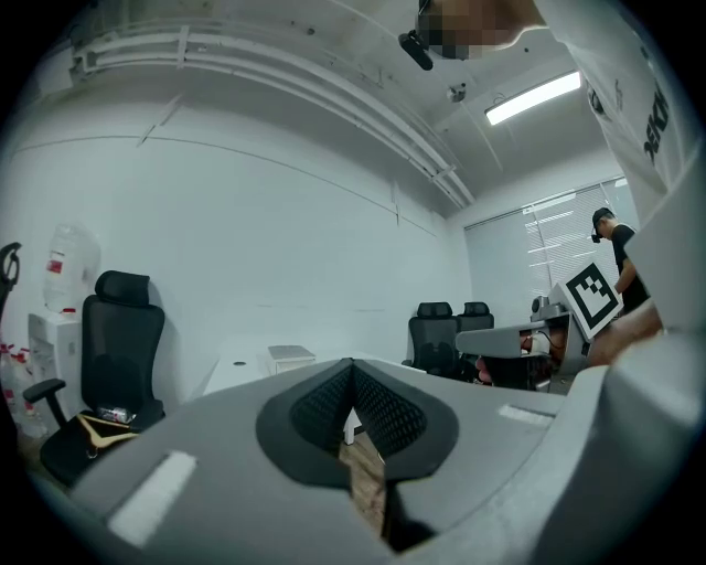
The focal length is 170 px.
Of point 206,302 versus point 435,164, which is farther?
point 435,164

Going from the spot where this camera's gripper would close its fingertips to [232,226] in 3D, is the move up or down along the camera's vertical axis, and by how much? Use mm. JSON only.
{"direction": "up", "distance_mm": 383}

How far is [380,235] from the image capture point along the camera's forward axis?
1605mm

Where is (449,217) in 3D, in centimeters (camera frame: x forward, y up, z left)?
(260.4, 109.2, -169.9)

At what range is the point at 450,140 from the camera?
2087 mm

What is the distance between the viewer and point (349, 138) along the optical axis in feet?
5.45

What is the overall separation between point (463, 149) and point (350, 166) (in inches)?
93.26

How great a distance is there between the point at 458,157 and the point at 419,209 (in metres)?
1.58

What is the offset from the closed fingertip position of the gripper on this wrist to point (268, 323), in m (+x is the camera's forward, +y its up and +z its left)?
(0.817, -0.215, 0.520)

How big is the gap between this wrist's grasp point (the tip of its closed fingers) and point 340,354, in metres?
1.05

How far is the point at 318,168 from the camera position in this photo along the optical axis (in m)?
1.32

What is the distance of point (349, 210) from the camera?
1436mm

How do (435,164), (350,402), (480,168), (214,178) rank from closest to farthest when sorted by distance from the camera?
(350,402)
(214,178)
(435,164)
(480,168)

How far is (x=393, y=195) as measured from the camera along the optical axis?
1.91 meters

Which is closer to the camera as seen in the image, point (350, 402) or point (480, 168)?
point (350, 402)

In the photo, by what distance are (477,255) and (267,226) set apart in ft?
9.01

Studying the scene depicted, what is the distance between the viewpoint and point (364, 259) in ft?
4.73

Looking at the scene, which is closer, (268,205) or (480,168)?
(268,205)

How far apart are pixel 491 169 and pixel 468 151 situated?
0.56 metres

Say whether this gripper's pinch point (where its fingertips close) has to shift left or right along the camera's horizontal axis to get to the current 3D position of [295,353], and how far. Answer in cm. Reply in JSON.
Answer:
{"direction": "left", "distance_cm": 28.8}

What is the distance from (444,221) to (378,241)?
1848 millimetres

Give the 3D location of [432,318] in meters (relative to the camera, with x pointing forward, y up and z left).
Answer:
(1.592, -0.399, -0.819)

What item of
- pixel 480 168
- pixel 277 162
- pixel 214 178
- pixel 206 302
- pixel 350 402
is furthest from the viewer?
pixel 480 168

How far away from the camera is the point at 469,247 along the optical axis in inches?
90.99

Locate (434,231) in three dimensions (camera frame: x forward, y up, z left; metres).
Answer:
(2.332, 0.738, -1.227)

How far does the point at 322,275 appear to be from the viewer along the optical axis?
3.905 ft

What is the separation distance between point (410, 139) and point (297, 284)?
1.90 m
